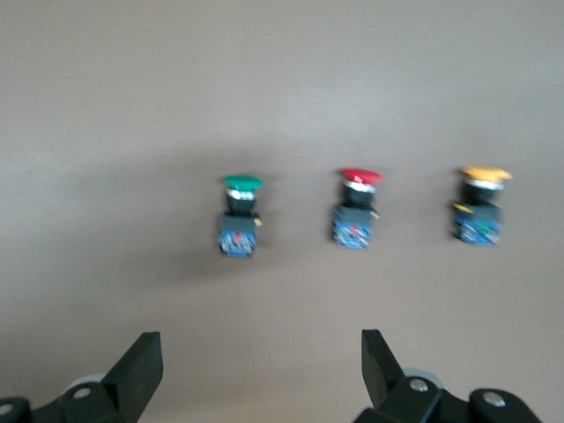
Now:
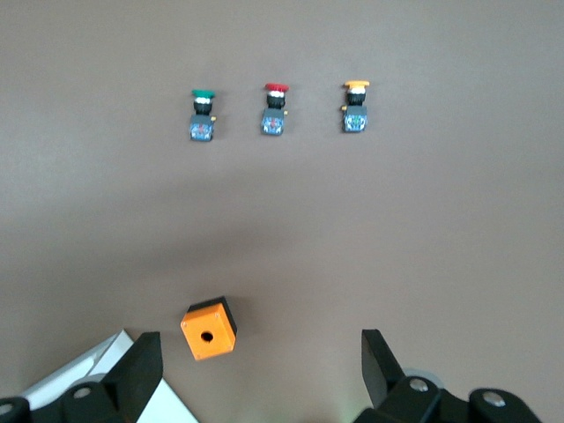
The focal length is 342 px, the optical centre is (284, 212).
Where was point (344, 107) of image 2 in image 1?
[463, 206]
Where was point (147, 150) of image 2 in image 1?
[147, 262]
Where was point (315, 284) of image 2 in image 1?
out of view
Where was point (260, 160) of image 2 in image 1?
[324, 278]
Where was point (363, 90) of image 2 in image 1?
[499, 185]
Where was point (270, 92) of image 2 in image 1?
[349, 183]
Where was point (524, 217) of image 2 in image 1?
out of view
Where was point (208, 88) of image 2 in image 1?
[248, 171]
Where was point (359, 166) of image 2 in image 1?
[472, 287]
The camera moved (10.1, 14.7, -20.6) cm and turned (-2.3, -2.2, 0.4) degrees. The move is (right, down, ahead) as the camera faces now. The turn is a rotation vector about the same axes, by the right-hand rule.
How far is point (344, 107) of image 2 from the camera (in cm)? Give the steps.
Same point in image 1: (463, 206)
Lens distortion: small
With the camera's turn undone = (463, 206) rotated by (2.3, 2.2, -0.4) degrees = (480, 191)
Shift in x = 480 - 344 = 136 px
Pixels from centre = 480 - 284 = 196 px
Depth = (focal length · move right - pixels from centre · move ahead) / shift = (342 · 10.1 - 196 · (-20.6)) / 136 = (3454.2 - (-4037.6)) / 136 = 7491.8 / 136 = 55.1 cm
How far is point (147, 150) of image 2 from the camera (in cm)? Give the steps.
Same point in image 1: (147, 262)
Lens distortion: small
With the camera's turn undone = (147, 262) rotated by (2.3, 2.2, -0.4) degrees = (163, 248)
Shift in y = 248 - 150 = 98 px
Pixels from centre = 248 - 212 = 36 px
Depth = (focal length · move down - pixels from centre · move ahead) / shift = (342 · 14.7 - 36 · (-20.6)) / 98 = (5027.4 - (-741.6)) / 98 = 5769 / 98 = 58.9 cm
